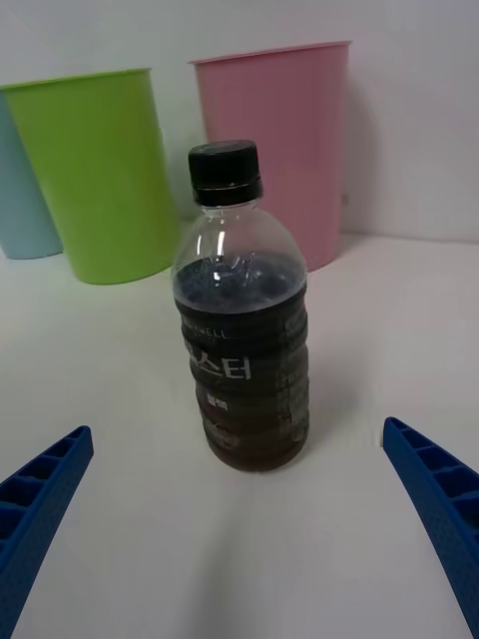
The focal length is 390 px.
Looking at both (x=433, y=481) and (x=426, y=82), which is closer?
(x=433, y=481)

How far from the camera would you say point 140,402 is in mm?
302

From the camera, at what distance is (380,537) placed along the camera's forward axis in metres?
0.199

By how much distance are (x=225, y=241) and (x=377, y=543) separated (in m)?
0.169

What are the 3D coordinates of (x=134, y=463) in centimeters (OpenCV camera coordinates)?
(-6.6, 9.2, 25.4)

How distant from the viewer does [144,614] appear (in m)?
0.181

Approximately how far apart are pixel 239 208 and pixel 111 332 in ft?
0.856

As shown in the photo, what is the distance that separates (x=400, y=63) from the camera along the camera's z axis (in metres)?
0.418

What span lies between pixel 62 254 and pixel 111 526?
0.474 m

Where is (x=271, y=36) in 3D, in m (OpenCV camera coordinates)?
(0.044, -0.341, 0.462)

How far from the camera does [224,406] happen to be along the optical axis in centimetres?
21.1

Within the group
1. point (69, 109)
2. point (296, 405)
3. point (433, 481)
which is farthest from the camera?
point (69, 109)

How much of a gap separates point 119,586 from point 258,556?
71mm

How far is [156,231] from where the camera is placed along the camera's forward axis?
47.7 centimetres

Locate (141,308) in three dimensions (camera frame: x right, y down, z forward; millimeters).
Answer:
(-102, -16, 426)

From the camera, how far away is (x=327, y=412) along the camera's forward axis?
10.78 inches

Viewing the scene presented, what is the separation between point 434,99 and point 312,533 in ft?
1.478

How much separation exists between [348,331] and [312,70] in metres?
0.236

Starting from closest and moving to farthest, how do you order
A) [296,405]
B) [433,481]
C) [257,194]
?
[433,481]
[257,194]
[296,405]

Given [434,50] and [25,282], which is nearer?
[434,50]

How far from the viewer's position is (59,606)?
188 millimetres

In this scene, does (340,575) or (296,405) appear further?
(296,405)

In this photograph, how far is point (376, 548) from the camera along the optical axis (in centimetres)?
19.5
